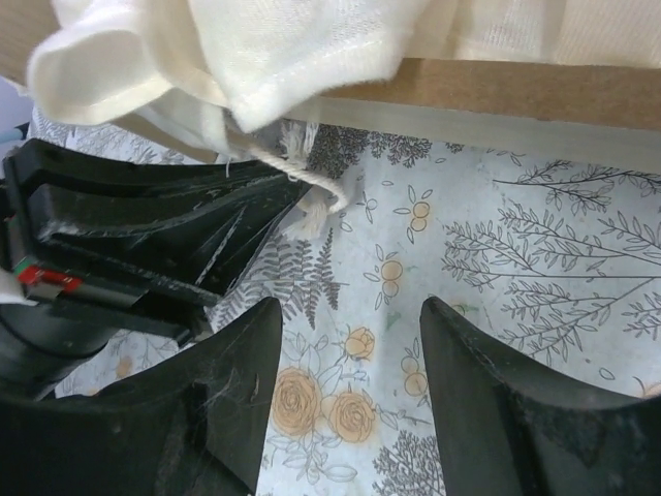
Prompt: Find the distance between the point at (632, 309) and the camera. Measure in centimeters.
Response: 17.8

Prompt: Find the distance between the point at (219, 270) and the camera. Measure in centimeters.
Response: 23.4

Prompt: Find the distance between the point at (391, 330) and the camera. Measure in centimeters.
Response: 23.7

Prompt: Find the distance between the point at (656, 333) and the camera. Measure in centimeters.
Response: 17.1

